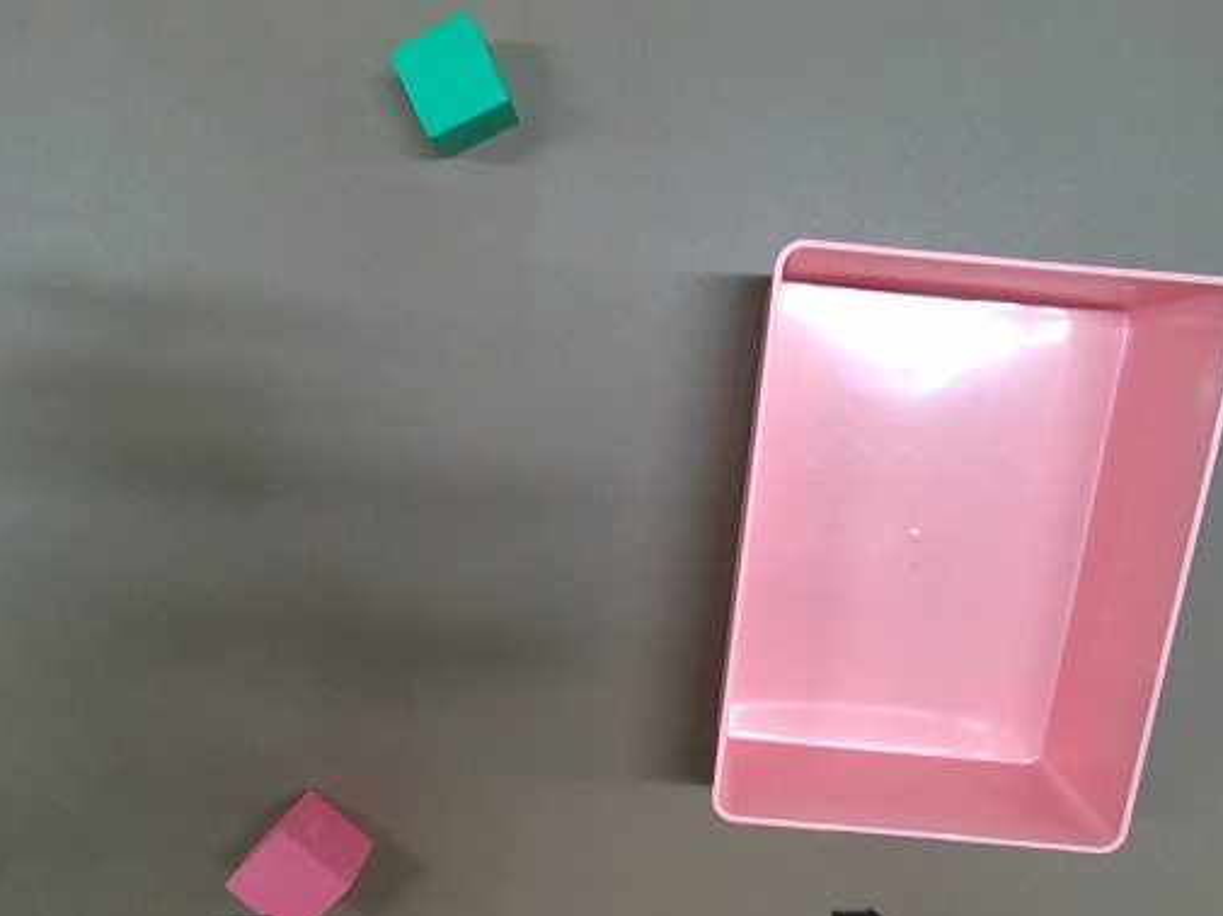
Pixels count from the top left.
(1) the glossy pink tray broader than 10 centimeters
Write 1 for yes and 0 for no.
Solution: 1
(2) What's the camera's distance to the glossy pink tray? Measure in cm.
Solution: 58.3
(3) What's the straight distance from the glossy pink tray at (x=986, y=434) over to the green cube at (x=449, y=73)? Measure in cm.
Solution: 37.7
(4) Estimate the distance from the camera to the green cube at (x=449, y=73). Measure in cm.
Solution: 49.7
